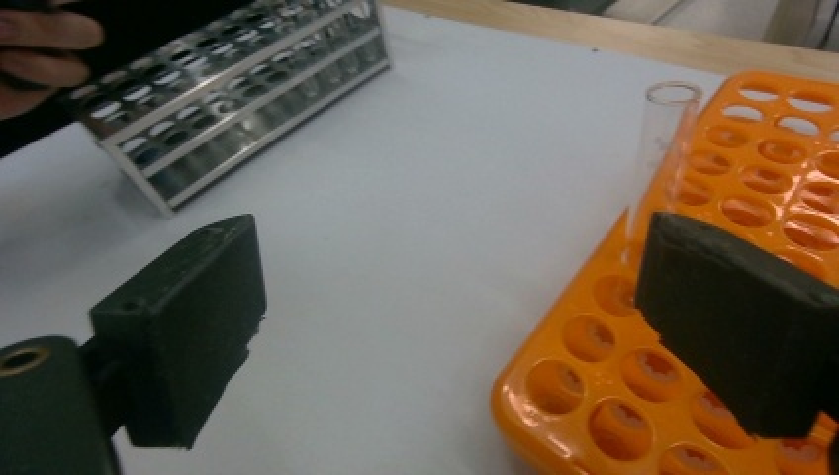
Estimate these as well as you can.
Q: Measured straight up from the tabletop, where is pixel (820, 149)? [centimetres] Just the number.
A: 5
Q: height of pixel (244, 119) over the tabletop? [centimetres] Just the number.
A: 3
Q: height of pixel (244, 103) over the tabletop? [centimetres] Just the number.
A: 4
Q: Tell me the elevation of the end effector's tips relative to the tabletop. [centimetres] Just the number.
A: 11
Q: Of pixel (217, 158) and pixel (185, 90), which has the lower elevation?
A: pixel (217, 158)
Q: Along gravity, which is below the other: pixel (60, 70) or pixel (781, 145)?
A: pixel (781, 145)
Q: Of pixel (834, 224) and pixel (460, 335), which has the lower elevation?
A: pixel (460, 335)
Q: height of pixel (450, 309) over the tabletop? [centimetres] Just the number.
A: 0
